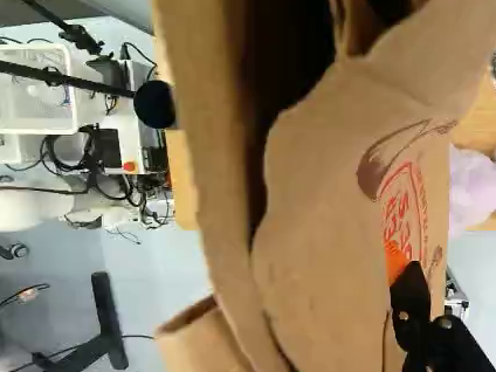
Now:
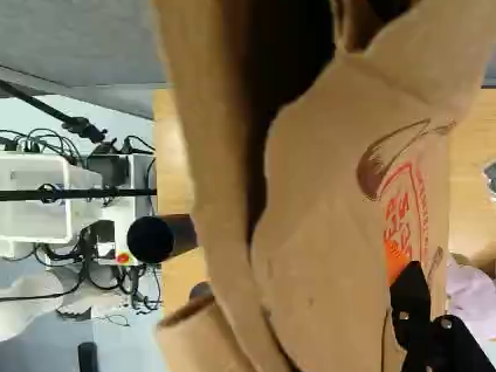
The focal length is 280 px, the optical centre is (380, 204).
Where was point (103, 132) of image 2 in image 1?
[100, 44]
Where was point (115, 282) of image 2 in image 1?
[123, 195]
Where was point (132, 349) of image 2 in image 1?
[145, 276]
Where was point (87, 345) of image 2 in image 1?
[100, 275]
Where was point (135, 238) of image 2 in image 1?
[141, 104]
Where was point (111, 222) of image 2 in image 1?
[115, 131]
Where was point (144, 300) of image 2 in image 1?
[153, 215]
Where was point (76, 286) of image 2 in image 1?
[85, 190]
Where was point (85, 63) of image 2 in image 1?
out of view
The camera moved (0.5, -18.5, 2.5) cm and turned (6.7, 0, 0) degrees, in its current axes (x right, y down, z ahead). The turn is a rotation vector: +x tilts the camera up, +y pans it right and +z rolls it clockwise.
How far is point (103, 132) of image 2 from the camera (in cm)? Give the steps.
Same point in image 1: (100, 44)
Lens distortion: too large to triangulate
Depth by eye: about 96.3 cm
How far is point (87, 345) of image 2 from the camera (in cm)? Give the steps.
Same point in image 1: (100, 275)
Lens distortion: too large to triangulate
Depth by eye: about 140.7 cm
